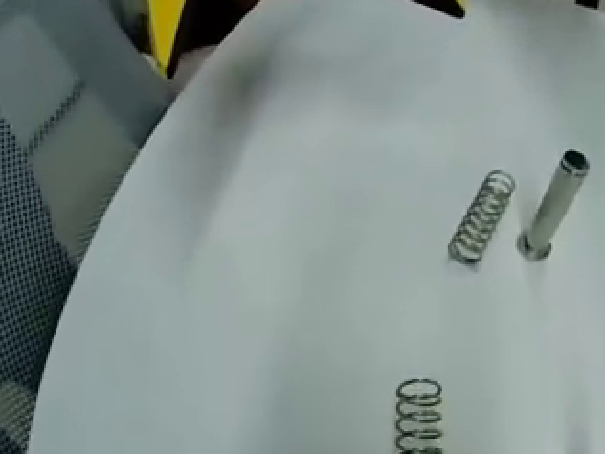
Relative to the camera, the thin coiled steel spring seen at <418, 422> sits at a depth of 13.1cm.
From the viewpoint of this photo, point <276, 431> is 13.8cm away.
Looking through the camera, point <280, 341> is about 16.1cm away.
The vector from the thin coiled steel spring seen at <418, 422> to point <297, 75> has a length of 24.4cm.
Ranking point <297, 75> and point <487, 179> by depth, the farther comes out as point <297, 75>.
